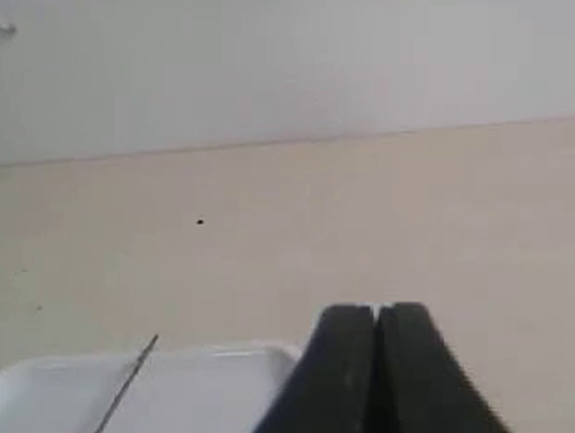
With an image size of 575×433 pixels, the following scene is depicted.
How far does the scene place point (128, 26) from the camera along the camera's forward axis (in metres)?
0.71

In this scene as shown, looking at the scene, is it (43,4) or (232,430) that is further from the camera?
(43,4)

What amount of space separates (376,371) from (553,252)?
463 mm

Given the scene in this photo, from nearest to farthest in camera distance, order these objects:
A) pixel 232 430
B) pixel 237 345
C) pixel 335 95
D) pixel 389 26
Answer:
pixel 232 430 → pixel 237 345 → pixel 389 26 → pixel 335 95

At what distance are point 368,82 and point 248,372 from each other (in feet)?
0.91

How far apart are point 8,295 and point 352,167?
0.25 meters

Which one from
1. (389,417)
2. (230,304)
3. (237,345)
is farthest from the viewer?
(230,304)

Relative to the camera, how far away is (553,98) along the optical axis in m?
0.67

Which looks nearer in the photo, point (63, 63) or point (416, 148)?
point (416, 148)

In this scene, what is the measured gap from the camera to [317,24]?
67.7cm

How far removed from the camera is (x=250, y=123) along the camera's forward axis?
74.4 centimetres

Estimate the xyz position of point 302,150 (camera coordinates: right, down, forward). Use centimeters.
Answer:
(1.1, -5.2, 71.7)

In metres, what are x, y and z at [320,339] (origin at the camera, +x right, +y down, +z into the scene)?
(0.004, 0.014, 0.106)

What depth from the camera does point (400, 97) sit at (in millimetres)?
698

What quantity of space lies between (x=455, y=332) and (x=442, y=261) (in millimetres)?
66

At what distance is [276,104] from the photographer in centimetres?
72.7

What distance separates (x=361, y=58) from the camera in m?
0.69

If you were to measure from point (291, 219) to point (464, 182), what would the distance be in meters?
0.12

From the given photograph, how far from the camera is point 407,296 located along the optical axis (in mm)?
533

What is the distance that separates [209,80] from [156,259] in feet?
0.56

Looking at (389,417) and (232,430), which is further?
(232,430)

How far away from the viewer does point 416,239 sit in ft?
1.90

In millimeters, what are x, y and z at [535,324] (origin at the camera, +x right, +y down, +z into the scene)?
(133, 58, 490)
